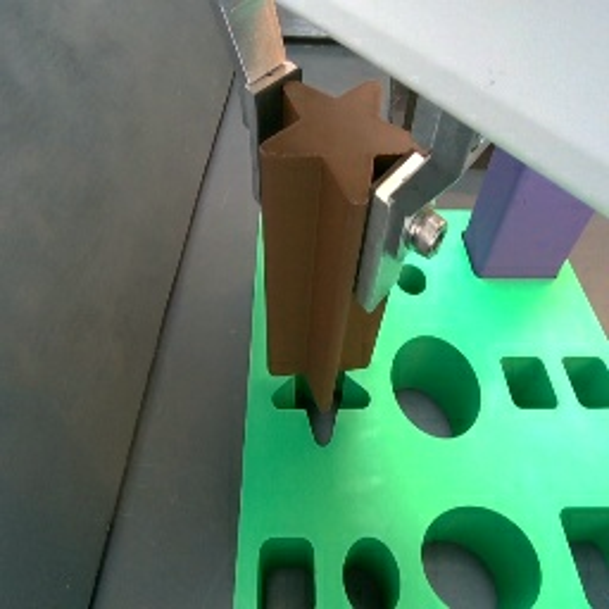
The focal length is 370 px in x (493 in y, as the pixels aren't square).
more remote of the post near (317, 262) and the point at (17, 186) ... The point at (17, 186)
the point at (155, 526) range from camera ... 9 in
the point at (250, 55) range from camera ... 5 in
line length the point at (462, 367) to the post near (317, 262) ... 6 in
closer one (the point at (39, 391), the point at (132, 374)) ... The point at (39, 391)
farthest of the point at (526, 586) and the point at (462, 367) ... The point at (462, 367)
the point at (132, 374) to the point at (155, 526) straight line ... 3 in
